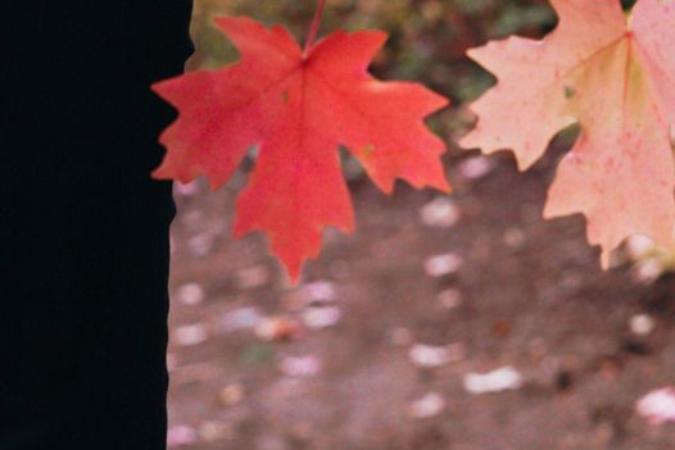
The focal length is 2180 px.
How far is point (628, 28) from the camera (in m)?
0.78
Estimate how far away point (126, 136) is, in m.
0.77
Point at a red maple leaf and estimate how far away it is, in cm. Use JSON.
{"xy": [298, 130], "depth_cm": 76.2}
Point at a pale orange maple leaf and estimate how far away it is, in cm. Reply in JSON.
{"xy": [617, 110], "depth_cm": 78.4}
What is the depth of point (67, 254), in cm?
75.7
